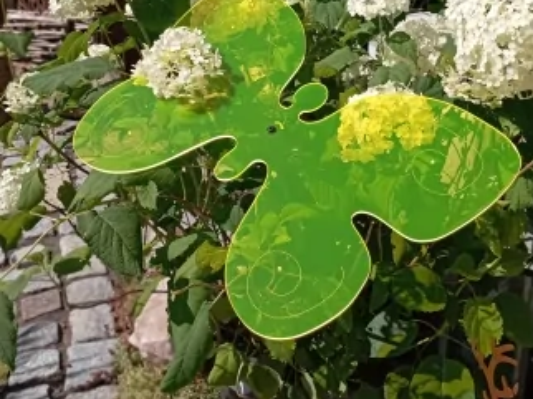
depth at pixel (316, 191): 1.3 meters
deeper object, the white hydrangea flower head at pixel (520, 30) vs pixel (47, 335): Pixel (47, 335)
sensor-to-green leaf at pixel (189, 351) distance: 1.4 meters
the green leaf at pixel (189, 351) ↔ the white hydrangea flower head at pixel (520, 30) distance: 0.4 meters
pixel (252, 50) z distance from camera: 1.4 meters
